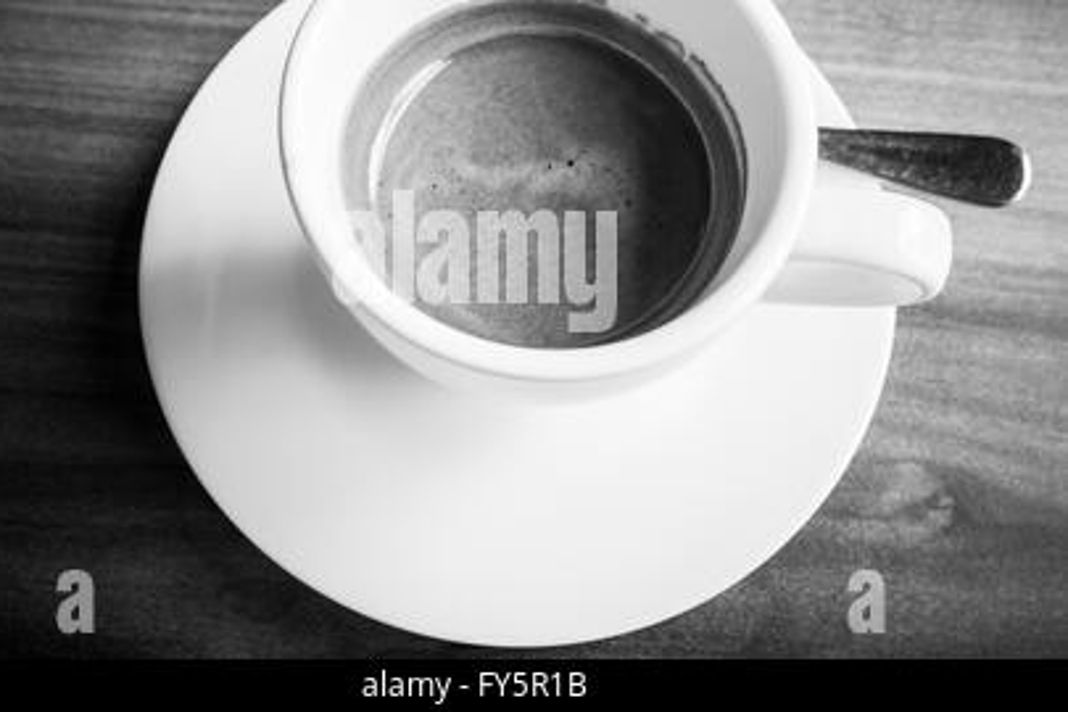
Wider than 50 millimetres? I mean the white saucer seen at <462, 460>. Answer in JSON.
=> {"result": true}
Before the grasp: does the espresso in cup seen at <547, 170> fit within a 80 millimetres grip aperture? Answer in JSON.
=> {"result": true}
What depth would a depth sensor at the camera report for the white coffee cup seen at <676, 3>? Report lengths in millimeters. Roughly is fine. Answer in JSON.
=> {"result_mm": 310}
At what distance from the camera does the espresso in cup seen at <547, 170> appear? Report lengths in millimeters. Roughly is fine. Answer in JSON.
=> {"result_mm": 323}
